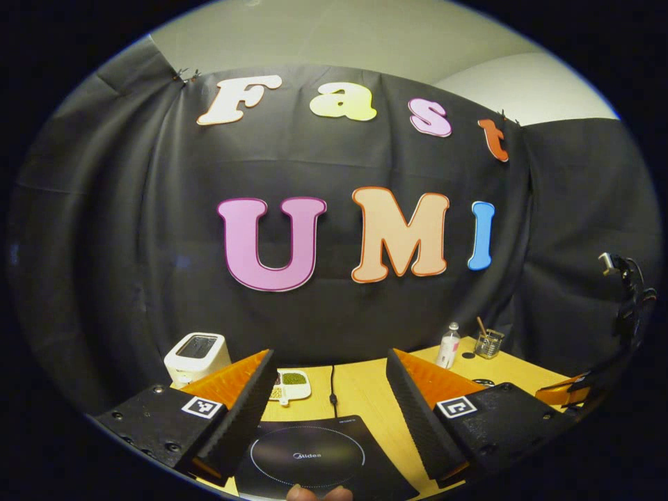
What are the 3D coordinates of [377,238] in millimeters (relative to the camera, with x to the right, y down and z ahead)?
(124, -40, 626)

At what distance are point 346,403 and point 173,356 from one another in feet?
1.444

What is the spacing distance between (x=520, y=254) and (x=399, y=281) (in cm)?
70.9

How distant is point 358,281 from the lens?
2.087ft

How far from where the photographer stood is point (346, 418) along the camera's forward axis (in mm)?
346

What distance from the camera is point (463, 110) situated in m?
0.666

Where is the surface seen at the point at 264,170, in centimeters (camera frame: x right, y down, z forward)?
(-19.8, -26.3, 57.9)

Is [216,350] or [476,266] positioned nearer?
[216,350]

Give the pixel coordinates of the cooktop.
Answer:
(310, 456)

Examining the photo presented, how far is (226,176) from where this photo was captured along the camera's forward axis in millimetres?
563

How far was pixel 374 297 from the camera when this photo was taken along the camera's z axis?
65.9 centimetres

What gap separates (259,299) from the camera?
1.959 ft

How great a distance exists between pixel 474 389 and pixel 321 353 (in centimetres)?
65.6

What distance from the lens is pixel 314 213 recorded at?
598 mm

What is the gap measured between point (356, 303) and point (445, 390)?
58.1 centimetres

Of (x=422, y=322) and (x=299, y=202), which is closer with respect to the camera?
(x=299, y=202)

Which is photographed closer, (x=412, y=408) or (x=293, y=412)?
(x=412, y=408)

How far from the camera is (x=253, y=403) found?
0.082m
